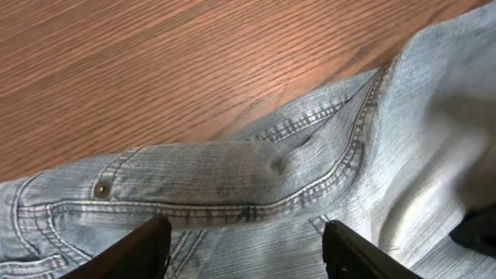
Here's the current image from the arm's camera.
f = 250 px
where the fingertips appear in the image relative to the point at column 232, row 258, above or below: above
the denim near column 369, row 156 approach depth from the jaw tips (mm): 90
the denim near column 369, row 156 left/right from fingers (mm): 89 right
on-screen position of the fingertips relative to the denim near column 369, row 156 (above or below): below
